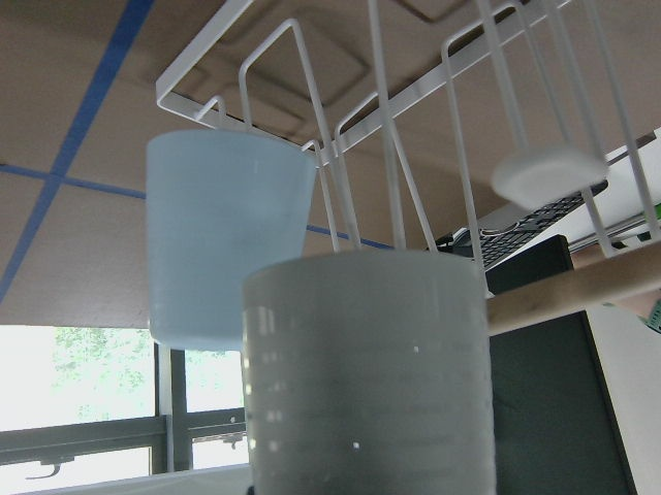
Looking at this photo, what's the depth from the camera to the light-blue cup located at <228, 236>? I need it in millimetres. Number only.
181

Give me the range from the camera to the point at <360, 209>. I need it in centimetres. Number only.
46.5

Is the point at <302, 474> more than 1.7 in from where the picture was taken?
Yes

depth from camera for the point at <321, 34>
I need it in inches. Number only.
10.1

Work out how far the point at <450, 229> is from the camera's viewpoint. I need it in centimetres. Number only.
54.9

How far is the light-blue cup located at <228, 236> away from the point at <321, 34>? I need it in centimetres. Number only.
13.9

